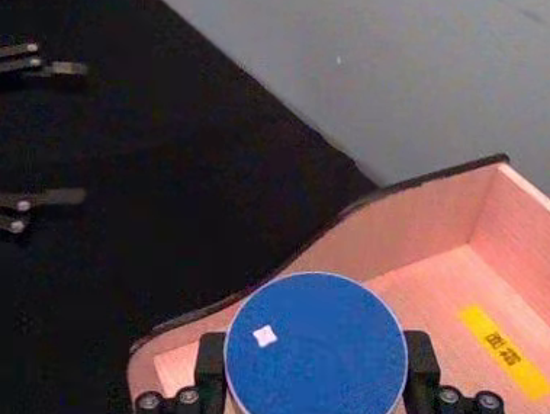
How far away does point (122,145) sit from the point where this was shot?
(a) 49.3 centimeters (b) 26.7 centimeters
a
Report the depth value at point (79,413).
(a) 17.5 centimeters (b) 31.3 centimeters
b
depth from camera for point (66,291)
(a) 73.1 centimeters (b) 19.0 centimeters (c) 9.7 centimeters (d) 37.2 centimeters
d
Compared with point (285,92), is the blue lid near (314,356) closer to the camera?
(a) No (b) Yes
b
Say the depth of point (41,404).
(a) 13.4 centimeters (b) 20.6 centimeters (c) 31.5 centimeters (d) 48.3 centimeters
c
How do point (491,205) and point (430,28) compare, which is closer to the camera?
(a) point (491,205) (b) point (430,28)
a
